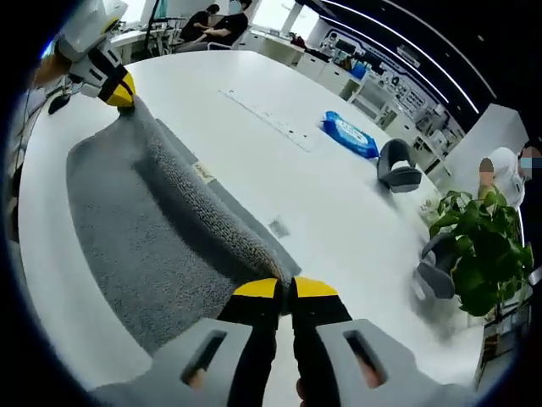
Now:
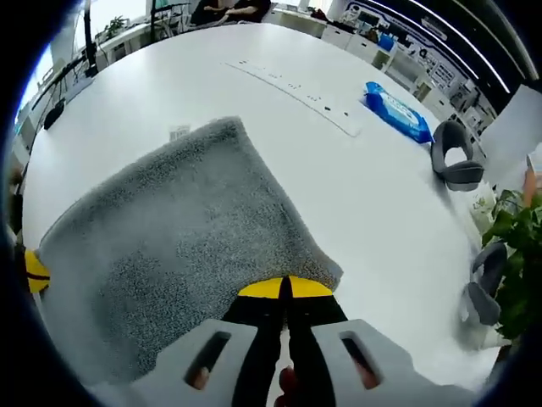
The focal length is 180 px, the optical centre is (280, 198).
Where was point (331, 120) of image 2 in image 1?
[293, 141]
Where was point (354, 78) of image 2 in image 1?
[316, 107]
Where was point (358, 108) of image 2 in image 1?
[316, 132]
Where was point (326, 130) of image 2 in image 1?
[288, 147]
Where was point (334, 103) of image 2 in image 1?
[296, 127]
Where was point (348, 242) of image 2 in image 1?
[301, 217]
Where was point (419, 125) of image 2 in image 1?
[368, 144]
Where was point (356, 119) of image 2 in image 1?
[312, 140]
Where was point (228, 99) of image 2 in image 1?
[219, 120]
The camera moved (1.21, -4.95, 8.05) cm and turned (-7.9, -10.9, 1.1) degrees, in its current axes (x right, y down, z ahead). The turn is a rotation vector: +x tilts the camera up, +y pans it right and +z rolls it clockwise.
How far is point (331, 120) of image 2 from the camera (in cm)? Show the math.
Same point in image 1: (293, 141)
Lens distortion: too large to triangulate
Depth ≈ 23.3 cm
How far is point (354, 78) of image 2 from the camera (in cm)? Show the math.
Same point in image 1: (316, 107)
Lens distortion: too large to triangulate
Depth ≈ 36.2 cm
